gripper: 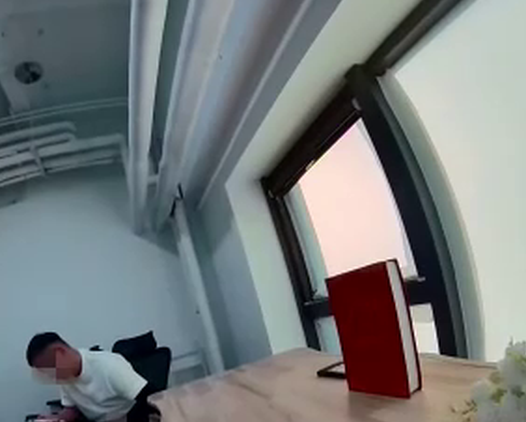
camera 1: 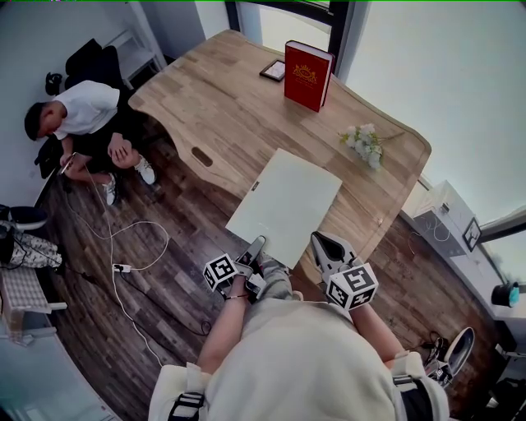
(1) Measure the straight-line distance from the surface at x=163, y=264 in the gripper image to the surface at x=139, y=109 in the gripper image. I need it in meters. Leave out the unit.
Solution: 1.61
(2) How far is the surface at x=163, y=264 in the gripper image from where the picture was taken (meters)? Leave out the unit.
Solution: 2.52
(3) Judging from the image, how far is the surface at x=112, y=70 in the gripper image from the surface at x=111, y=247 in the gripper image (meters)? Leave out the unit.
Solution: 1.64
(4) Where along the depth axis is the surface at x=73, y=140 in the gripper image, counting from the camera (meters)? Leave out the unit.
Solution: 2.27
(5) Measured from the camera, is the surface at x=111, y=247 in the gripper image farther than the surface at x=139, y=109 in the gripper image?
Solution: Yes
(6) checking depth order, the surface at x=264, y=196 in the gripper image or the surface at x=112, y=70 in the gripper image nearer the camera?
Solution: surface at x=264, y=196 in the gripper image
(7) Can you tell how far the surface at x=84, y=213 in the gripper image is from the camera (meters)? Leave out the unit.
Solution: 2.44
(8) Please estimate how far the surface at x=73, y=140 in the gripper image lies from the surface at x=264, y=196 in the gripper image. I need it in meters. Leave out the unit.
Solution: 1.77
